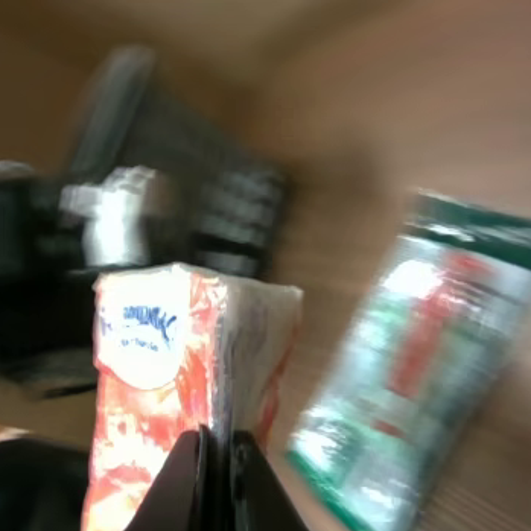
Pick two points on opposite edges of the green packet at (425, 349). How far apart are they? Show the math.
Actual size ~ 29.0 cm
Edges: (336, 514), (500, 213)
Apparent size = sqrt((500 - 336)**2 + (514 - 213)**2) = 343 px
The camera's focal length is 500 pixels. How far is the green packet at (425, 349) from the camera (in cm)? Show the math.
Depth = focal length * actual size / apparent size = 500 * 29.0 / 343 = 42.3 cm
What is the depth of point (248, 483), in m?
0.070
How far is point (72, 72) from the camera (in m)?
0.849
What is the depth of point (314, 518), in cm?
46.0
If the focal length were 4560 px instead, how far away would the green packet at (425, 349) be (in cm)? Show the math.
Depth = focal length * actual size / apparent size = 4560 * 29.0 / 343 = 385.5 cm
